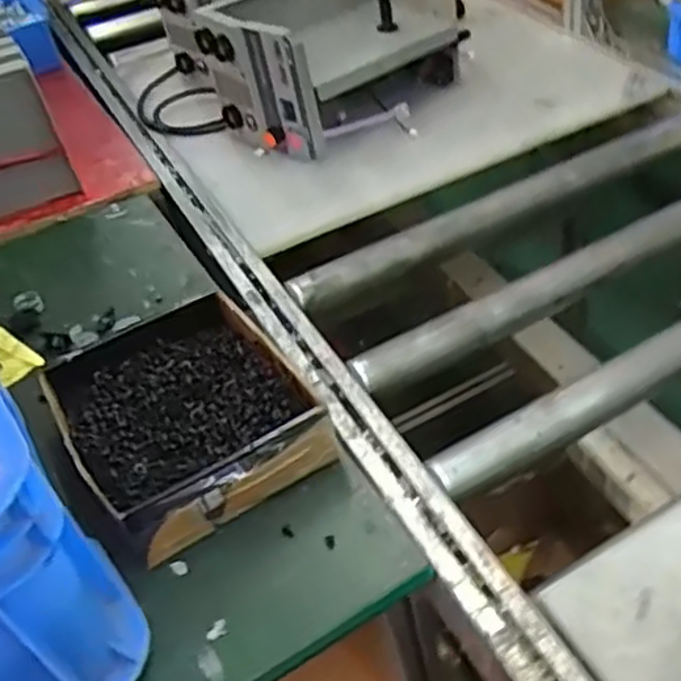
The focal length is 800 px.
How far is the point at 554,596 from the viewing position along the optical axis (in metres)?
0.534

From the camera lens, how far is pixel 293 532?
0.603m

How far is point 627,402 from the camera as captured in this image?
692mm

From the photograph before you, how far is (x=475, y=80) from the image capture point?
1129mm

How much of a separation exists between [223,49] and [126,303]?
35.6 centimetres

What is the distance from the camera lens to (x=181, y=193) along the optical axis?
103.5 centimetres

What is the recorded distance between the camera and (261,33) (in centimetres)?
93.1

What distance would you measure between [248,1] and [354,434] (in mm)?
627

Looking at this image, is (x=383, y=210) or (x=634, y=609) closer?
(x=634, y=609)

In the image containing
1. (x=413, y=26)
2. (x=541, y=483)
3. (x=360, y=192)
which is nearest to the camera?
(x=360, y=192)

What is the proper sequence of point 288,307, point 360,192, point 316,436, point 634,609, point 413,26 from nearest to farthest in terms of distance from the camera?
point 634,609 < point 316,436 < point 288,307 < point 360,192 < point 413,26

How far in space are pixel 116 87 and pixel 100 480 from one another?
2.886 feet

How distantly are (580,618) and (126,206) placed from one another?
714 millimetres

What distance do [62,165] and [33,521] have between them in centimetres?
62.4

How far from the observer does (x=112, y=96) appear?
4.204 ft

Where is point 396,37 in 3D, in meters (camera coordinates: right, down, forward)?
(0.078, -0.396, 1.062)

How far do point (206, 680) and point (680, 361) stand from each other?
479 mm

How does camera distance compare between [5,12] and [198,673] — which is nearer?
[198,673]

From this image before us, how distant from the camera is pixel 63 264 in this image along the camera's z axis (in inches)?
35.89

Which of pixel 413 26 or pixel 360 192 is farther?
pixel 413 26

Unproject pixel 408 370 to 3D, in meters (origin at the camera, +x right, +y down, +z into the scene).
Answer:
(0.067, 0.030, 0.764)

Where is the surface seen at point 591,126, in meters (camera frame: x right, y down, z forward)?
(0.327, -0.279, 1.014)

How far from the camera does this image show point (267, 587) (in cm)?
57.7
